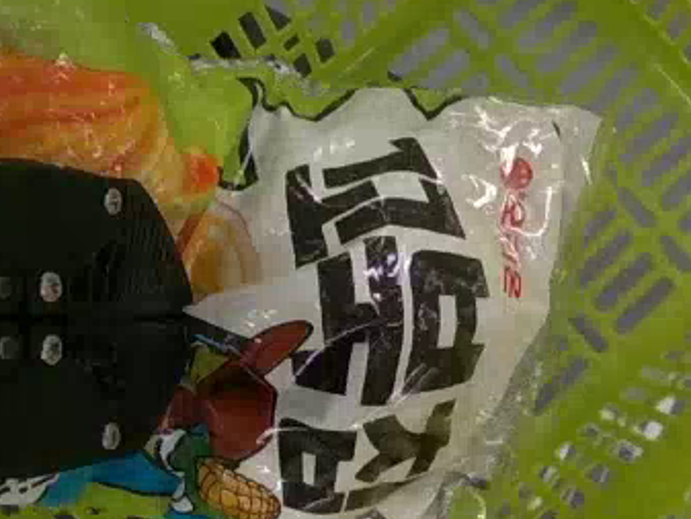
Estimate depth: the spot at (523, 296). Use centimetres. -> 22.4 centimetres
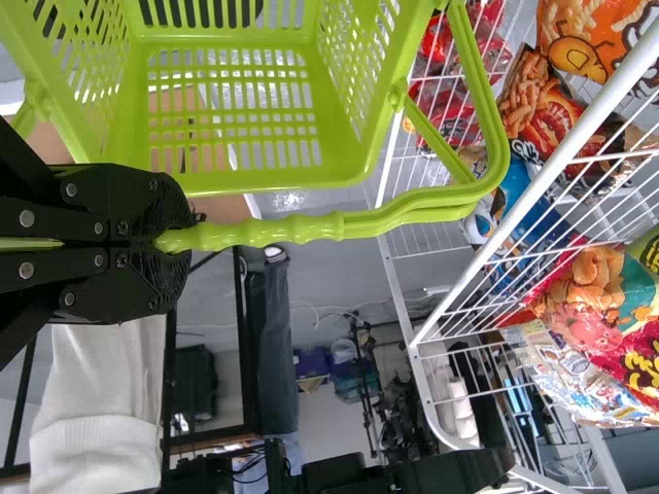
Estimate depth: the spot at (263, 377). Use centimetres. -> 198.4 centimetres
